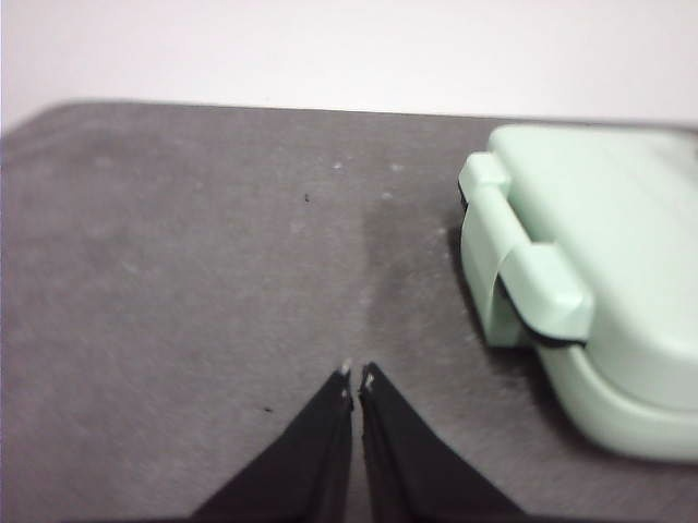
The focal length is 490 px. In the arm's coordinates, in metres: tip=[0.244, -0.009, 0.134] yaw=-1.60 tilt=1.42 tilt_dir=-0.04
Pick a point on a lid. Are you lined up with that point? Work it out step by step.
Lid: at (602, 198)
Where the gripper would land, going straight down: below the picture
Offset right in the picture ≈ 0.139 m
Offset up in the picture ≈ 0.171 m
Picture right, in the arm's axes = (cos(yaw), sin(yaw)) = (cos(-1.60), sin(-1.60)) = (-0.029, -1.000)
Picture up, in the arm's axes = (-sin(yaw), cos(yaw)) = (1.000, -0.029)
Move = offset right × picture right + offset up × picture up = 0.139 × (-0.029, -1.000) + 0.171 × (1.000, -0.029) = (0.167, -0.144) m
Target = tip + move = (0.244, -0.009) + (0.167, -0.144) = (0.411, -0.153) m
Length of the move = √(0.167² + (-0.144)²) = 0.221 m
Lined up (within 0.02 m)? 0.221 ≥ 0.02, so no
